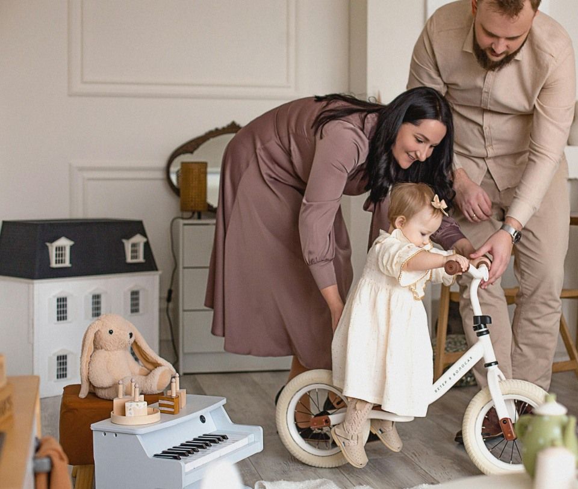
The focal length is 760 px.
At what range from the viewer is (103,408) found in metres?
1.92

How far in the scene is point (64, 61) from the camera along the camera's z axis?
3.49m

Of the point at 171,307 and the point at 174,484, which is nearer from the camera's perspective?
the point at 174,484

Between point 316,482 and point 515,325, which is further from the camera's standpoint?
point 515,325

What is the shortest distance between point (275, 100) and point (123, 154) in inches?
30.7

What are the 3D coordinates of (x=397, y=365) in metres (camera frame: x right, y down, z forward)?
(0.27, 0.31, 1.91)

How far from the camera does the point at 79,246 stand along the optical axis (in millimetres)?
3029

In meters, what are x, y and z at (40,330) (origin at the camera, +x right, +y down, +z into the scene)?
(-0.95, 0.33, 2.90)

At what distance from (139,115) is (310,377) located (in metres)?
1.91

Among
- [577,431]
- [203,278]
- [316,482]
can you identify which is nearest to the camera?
[316,482]

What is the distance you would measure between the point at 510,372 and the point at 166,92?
210 cm

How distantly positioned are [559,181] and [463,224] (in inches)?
12.7

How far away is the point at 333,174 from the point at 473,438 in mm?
779

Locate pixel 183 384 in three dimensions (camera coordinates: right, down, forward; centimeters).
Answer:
(-44, 58, 314)

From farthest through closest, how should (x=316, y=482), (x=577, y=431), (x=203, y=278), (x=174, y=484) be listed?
(x=203, y=278) → (x=577, y=431) → (x=316, y=482) → (x=174, y=484)

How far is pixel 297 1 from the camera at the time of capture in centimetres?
370

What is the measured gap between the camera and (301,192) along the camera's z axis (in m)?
2.28

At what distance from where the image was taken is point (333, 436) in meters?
2.06

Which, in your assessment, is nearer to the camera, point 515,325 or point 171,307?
point 515,325

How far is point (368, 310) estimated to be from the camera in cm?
197

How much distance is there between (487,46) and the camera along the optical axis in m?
2.11

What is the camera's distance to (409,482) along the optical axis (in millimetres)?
2010

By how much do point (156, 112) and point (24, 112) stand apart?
596mm
